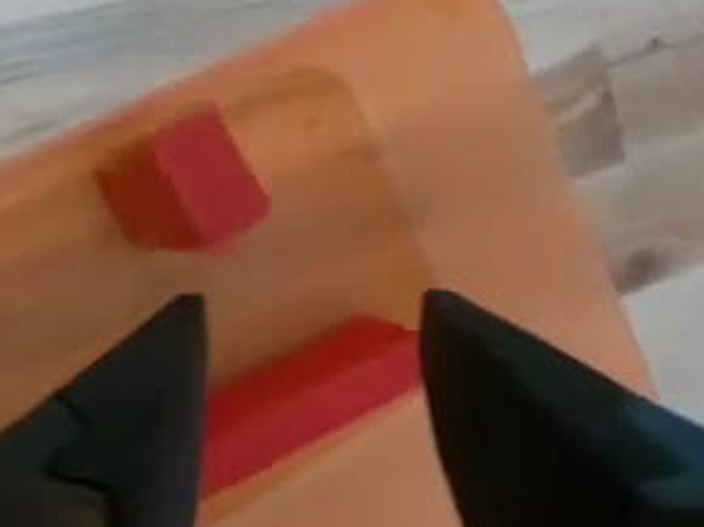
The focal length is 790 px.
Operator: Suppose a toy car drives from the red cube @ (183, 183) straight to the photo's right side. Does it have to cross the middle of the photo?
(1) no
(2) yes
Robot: (2)
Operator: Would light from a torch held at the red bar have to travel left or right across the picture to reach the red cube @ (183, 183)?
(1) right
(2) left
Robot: (2)
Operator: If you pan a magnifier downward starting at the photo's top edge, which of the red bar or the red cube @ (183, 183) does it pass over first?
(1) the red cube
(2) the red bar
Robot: (1)
